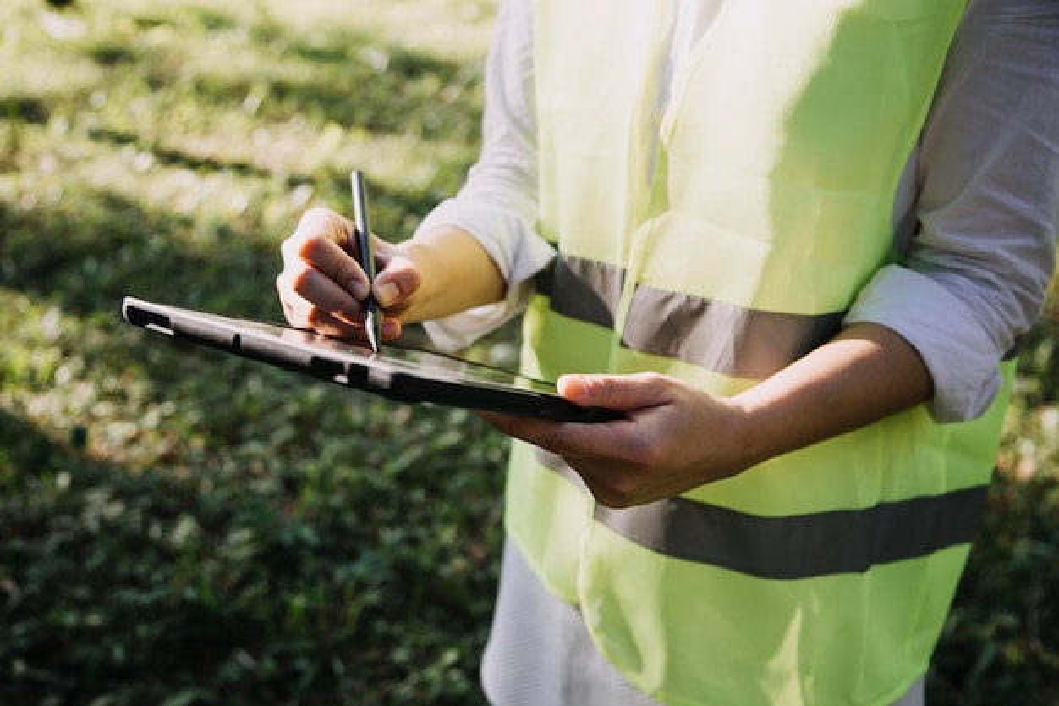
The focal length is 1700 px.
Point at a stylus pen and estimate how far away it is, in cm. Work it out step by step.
Pixel: (366, 259)
Opposite edges: (356, 170), (376, 351)
Apparent span = √((376 − 356)² + (351 − 170)²) = 182 px
Physical span ≈ 10.3 cm
Distance = focal length × physical span ÷ apparent span = 1700 × 10.3 ÷ 182 = 96.2 cm
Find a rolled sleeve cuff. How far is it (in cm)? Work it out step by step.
Pixel: (936, 339)
Opposite edges: (878, 271), (990, 402)
Apparent span = √((990 − 878)² + (402 − 271)²) = 172 px
Physical span ≈ 9.6 cm
Distance = focal length × physical span ÷ apparent span = 1700 × 9.6 ÷ 172 = 94.9 cm
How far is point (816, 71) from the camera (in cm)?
93.5
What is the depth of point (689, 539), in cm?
103.3
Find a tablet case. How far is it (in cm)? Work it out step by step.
Pixel: (362, 364)
Opposite edges: (122, 310), (616, 415)
Apparent span = √((616 − 122)² + (415 − 310)²) = 505 px
Physical span ≈ 25.0 cm
Distance = focal length × physical span ÷ apparent span = 1700 × 25.0 ÷ 505 = 84.2 cm
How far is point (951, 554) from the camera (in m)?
1.077
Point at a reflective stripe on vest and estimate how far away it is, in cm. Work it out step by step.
Pixel: (794, 532)
Opposite edges: (540, 461), (973, 535)
Apparent span = √((973 − 540)² + (535 − 461)²) = 439 px
Physical span ≈ 26.5 cm
Distance = focal length × physical span ÷ apparent span = 1700 × 26.5 ÷ 439 = 102.6 cm
